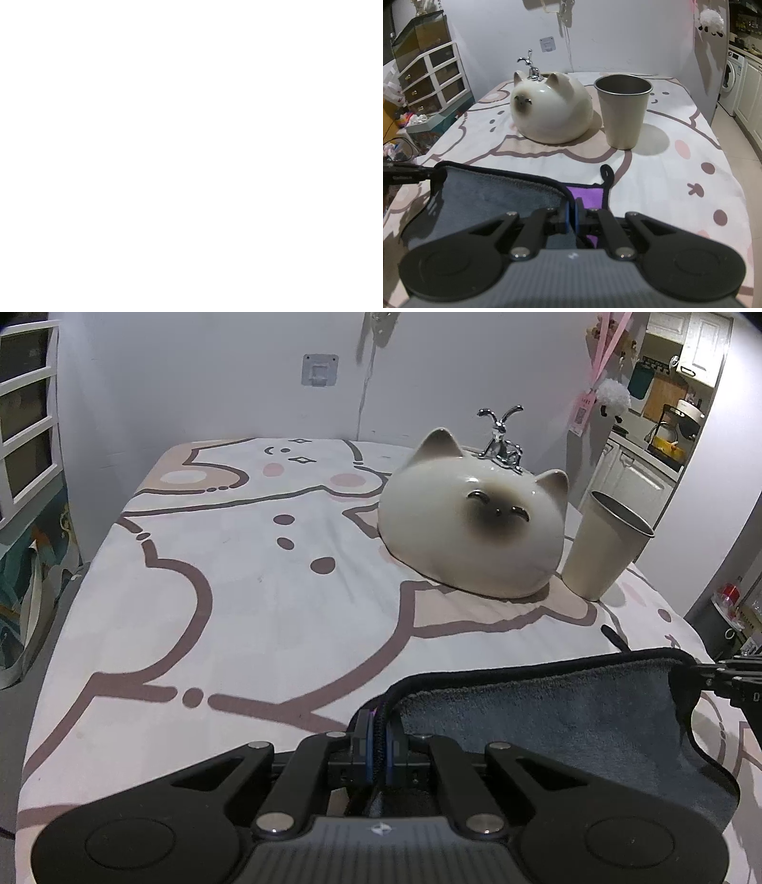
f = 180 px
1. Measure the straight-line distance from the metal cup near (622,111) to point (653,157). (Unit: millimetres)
Roughly 92 millimetres.
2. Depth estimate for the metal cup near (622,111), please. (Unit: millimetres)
Roughly 222 millimetres.
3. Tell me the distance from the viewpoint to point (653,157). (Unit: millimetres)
Roughly 256 millimetres.
